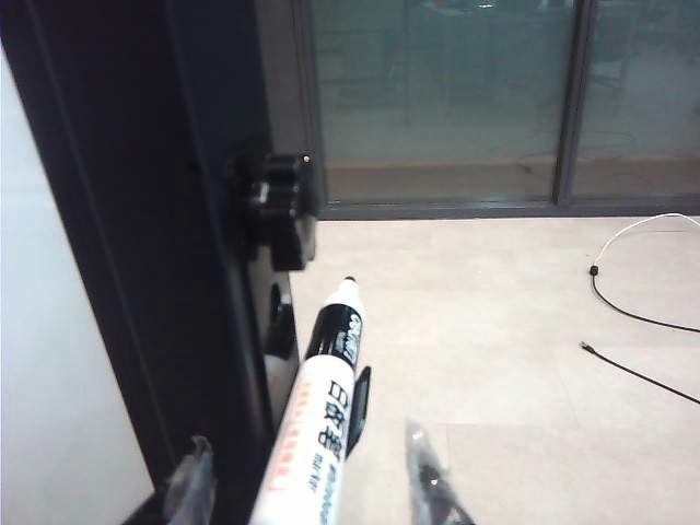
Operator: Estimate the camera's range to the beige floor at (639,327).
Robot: About 57.3 inches from the camera.
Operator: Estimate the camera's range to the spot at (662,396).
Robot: About 48.0 inches from the camera.
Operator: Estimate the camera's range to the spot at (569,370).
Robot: About 51.7 inches from the camera.
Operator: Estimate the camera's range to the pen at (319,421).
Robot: About 4.1 inches from the camera.
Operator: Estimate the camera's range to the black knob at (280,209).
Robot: About 3.4 inches from the camera.
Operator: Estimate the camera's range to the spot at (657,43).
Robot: About 69.2 inches from the camera.
